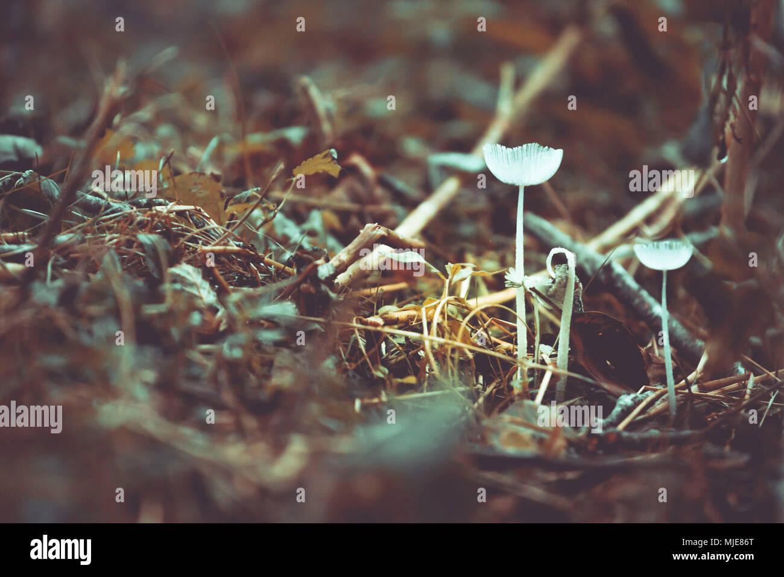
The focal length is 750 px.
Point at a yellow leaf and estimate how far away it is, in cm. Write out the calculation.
Pixel: (198, 194)
Edges: (174, 179), (222, 208)
Apparent span = sqrt((222 - 174)^2 + (208 - 179)^2) = 56 px
True span: about 2.0 cm
Depth = focal length * true span / apparent span = 750 * 2.0 / 56 = 26.8 cm
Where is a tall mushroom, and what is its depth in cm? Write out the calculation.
Pixel: (522, 175)
Edges: (520, 380), (524, 144)
Apparent span = sqrt((524 - 520)^2 + (380 - 144)^2) = 236 px
True span: about 7.2 cm
Depth = focal length * true span / apparent span = 750 * 7.2 / 236 = 22.9 cm
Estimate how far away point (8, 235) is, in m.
0.237
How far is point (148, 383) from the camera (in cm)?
19.8
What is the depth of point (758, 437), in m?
0.219
